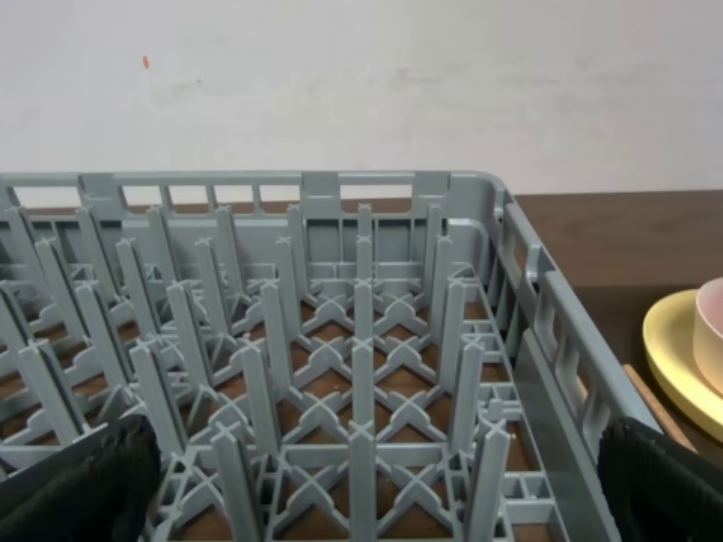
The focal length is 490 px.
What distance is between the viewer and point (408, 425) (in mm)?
294

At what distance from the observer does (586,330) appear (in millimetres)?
227

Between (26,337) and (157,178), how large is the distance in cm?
16.4

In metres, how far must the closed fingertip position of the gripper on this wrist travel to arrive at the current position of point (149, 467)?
0.045

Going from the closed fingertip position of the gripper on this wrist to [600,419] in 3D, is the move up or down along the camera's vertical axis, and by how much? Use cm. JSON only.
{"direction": "down", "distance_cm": 3.1}

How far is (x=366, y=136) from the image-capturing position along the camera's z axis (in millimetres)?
570

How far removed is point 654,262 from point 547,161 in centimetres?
19.3

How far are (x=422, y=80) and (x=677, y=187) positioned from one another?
37.5cm

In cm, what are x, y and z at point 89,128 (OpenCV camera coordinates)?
(-29.9, -15.7, 54.3)

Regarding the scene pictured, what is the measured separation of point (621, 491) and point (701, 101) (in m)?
0.659

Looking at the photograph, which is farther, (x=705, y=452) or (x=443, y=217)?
(x=443, y=217)

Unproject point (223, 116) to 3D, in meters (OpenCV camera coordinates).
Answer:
(-0.152, -0.171, 0.546)

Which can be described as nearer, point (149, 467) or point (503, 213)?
point (149, 467)

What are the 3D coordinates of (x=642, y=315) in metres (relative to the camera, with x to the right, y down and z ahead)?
(0.229, 0.036, 0.390)

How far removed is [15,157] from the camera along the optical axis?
1.816ft

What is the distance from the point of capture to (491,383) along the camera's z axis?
31.3 cm

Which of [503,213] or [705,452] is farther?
[503,213]

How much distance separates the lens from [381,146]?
57.7cm

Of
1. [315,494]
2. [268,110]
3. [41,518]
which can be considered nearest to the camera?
[41,518]

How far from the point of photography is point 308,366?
1.093 feet

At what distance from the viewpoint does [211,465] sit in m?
0.274

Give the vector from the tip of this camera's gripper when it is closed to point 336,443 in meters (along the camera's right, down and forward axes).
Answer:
(-0.016, 0.067, 0.190)

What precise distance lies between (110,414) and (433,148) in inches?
17.23

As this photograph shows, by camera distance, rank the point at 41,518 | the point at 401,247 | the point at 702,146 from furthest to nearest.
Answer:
the point at 702,146 → the point at 401,247 → the point at 41,518

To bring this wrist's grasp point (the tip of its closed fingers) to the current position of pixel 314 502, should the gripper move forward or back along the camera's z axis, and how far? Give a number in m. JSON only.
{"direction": "forward", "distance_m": 0.154}

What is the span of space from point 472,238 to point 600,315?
0.122m

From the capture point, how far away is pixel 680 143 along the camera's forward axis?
1.973ft
